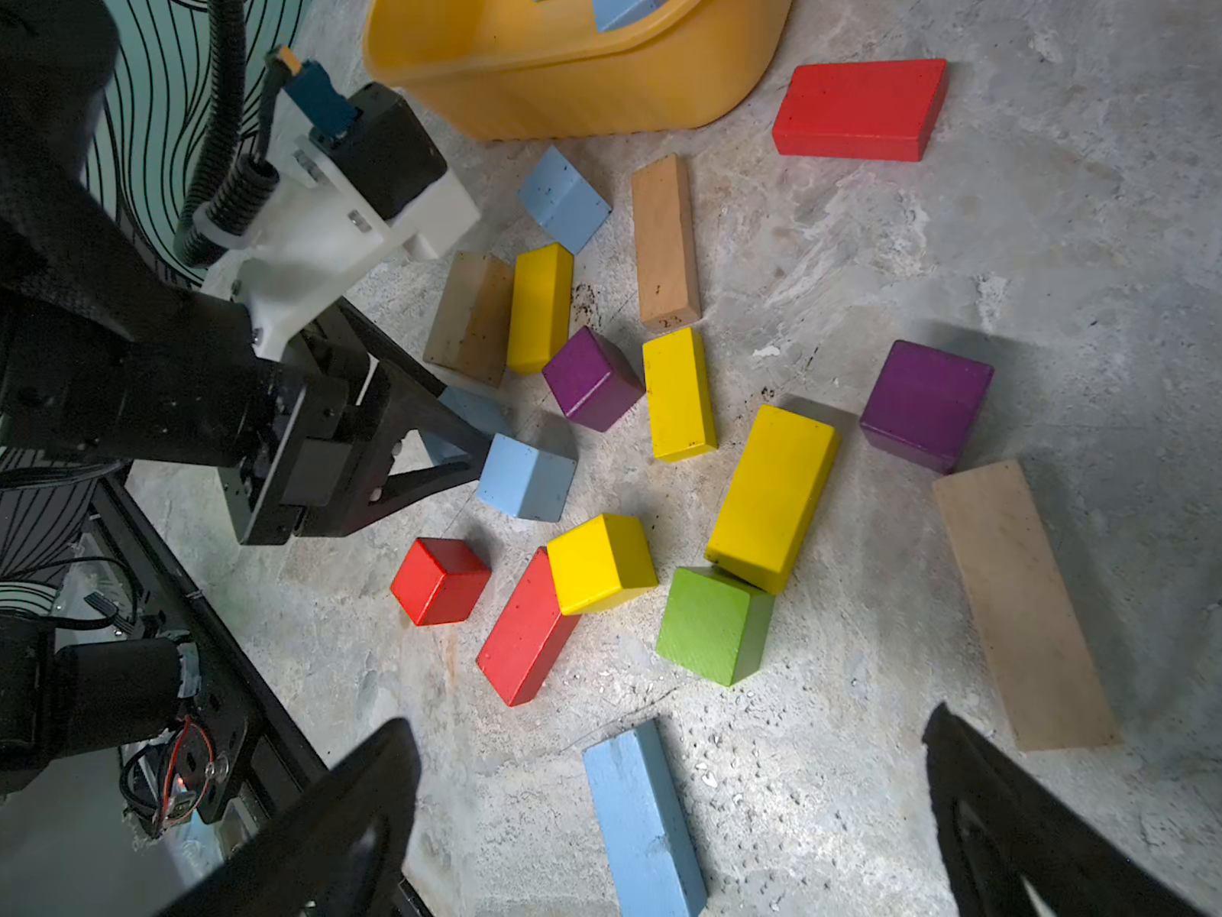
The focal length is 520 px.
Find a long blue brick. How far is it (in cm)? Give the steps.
Pixel: (639, 810)
Edges: (604, 838), (683, 815)
Apparent size = √((683 − 604)² + (838 − 815)²) = 82 px
Physical size ≈ 3.2 cm
Distance = focal length × physical size ÷ apparent size = 520 × 3.2 ÷ 82 = 20.3 cm
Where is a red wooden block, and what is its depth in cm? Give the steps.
Pixel: (858, 109)
Edges: (780, 110), (939, 110)
Apparent size = 939 − 780 = 159 px
Physical size ≈ 6.1 cm
Distance = focal length × physical size ÷ apparent size = 520 × 6.1 ÷ 159 = 19.9 cm
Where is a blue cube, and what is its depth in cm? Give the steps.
Pixel: (563, 202)
Edges: (540, 225), (585, 180)
Apparent size = √((585 − 540)² + (225 − 180)²) = 64 px
Physical size ≈ 2.9 cm
Distance = focal length × physical size ÷ apparent size = 520 × 2.9 ÷ 64 = 23.6 cm
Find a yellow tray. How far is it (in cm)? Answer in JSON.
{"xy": [517, 68], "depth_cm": 23.7}
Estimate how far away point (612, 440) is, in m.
0.243
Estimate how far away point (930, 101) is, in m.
0.191
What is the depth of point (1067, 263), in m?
0.175
